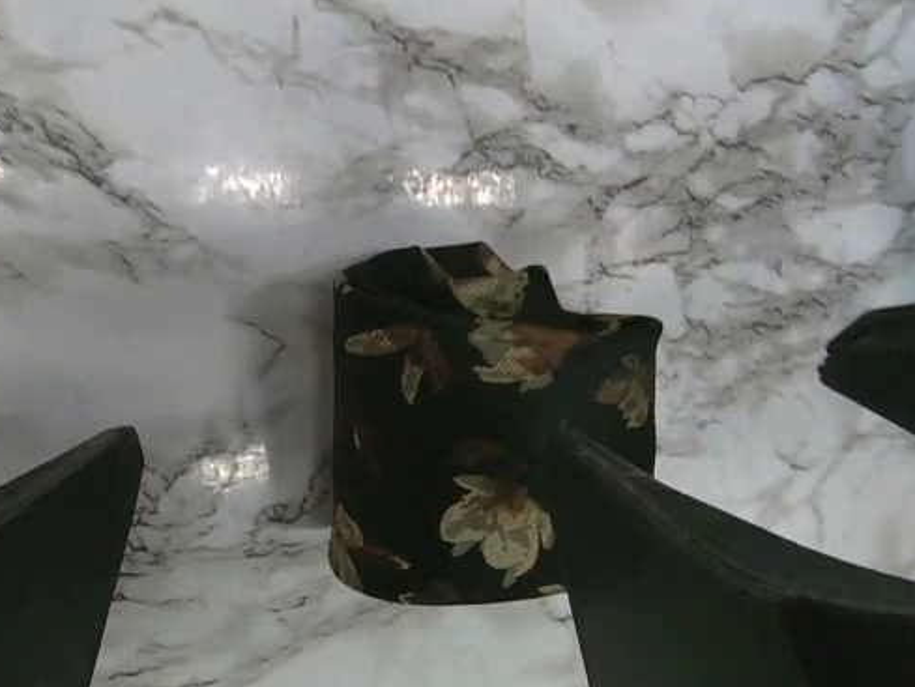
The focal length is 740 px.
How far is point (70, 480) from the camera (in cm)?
11.6
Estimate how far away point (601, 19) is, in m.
0.231
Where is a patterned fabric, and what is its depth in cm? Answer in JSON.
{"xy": [464, 364], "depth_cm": 15.9}
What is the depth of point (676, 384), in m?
0.271
